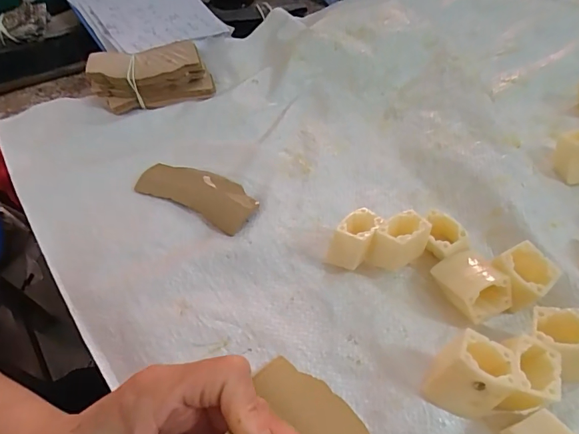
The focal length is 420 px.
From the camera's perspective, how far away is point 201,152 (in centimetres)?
40.2

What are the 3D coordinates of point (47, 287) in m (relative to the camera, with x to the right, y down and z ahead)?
(-0.643, 0.187, 1.106)

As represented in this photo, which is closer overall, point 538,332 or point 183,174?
point 538,332

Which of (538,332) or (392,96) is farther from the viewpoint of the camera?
(392,96)

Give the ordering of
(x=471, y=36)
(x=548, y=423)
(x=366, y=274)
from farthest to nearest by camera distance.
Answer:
1. (x=471, y=36)
2. (x=366, y=274)
3. (x=548, y=423)

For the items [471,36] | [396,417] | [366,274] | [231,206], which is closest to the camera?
[396,417]

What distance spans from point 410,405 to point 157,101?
375 mm

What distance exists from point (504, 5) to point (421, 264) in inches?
19.10

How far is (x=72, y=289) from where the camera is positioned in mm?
314

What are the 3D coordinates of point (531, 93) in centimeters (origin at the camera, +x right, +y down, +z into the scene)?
(27.8, -14.2, 47.8)

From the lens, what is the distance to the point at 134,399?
0.566 feet

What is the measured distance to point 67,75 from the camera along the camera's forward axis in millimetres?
491

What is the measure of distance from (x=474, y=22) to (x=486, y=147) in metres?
0.278

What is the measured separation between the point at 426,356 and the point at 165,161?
0.915 feet

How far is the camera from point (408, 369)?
0.876 ft

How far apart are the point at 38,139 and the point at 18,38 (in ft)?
0.651

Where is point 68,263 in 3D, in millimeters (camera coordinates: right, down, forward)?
(-174, 36, 328)

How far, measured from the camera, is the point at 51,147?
0.410 metres

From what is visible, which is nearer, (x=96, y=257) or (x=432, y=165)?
(x=96, y=257)

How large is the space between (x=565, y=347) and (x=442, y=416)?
0.084 m

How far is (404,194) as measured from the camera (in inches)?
15.13

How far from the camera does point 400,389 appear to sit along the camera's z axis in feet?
0.856

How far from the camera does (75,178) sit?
38.5 cm
